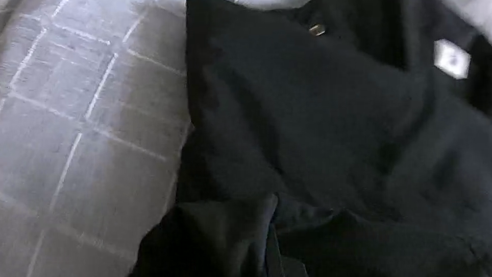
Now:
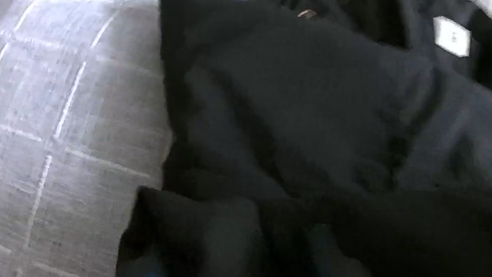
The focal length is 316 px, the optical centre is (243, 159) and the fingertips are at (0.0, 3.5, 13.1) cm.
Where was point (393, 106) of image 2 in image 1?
[387, 119]
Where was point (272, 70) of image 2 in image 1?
[282, 80]
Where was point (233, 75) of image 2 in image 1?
[248, 79]
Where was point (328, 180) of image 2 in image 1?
[325, 178]
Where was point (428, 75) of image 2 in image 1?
[421, 95]
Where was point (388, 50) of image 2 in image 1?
[386, 69]
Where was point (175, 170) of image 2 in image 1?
[190, 156]
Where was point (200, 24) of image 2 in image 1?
[221, 31]
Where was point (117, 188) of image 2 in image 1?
[137, 166]
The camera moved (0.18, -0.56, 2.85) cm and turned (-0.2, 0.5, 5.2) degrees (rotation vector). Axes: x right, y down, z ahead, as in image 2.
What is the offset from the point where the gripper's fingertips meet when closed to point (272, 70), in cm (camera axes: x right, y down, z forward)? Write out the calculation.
Match in image 1: (282, 80)
Lens distortion: small
Corrected for the turn = (282, 80) rotated by (0.2, -0.5, -5.2) degrees = (272, 76)
Shift in y = 76 - 70 = 6 px, too small to triangulate
Depth by eye: about 18.5 cm
Right of the camera: about 1.7 cm
Down from the camera: about -5.4 cm
Offset = (right, down, depth) - fingertips = (1.7, -5.4, 18.5) - (0.0, 3.5, 13.1) = (1.7, -8.9, 5.4) cm
Between the fingers? no
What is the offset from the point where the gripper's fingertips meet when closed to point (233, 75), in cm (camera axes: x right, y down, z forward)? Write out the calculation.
Match in image 1: (248, 79)
Lens distortion: small
Corrected for the turn = (248, 79) rotated by (0.2, -0.5, -5.2) degrees = (238, 78)
Shift in x = 238 - 233 = 5 px, too small to triangulate
Depth by eye: about 17.9 cm
Right of the camera = (x - centre x) * depth / focal length = (233 - 243) * 17.9 / 316 = -0.6 cm
Down from the camera = (y - centre y) * depth / focal length = (75 - 159) * 17.9 / 316 = -4.8 cm
Offset = (right, down, depth) - fingertips = (-0.6, -4.8, 17.9) - (0.0, 3.5, 13.1) = (-0.6, -8.3, 4.8) cm
Between the fingers? no
